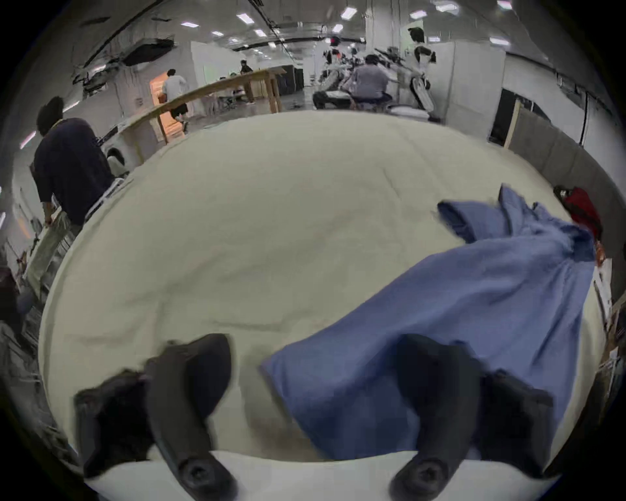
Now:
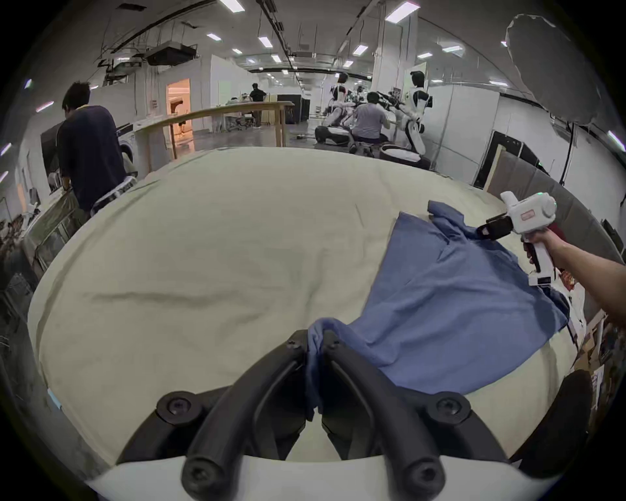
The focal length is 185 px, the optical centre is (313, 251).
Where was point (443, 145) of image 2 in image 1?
[452, 102]
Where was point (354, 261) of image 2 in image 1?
[405, 259]
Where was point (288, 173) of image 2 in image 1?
[287, 138]
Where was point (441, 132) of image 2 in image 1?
[447, 89]
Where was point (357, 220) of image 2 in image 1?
[393, 191]
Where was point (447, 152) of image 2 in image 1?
[457, 109]
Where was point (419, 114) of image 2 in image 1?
[424, 69]
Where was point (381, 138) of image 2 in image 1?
[384, 97]
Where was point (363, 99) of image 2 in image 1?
[359, 60]
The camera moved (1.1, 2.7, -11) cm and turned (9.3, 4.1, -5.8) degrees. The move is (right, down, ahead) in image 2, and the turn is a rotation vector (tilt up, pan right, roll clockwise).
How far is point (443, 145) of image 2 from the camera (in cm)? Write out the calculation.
Match in image 1: (452, 102)
Lens distortion: too large to triangulate
Depth: about 235.5 cm
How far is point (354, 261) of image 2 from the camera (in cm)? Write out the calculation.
Match in image 1: (405, 259)
Lens distortion: too large to triangulate
Depth: about 27.0 cm
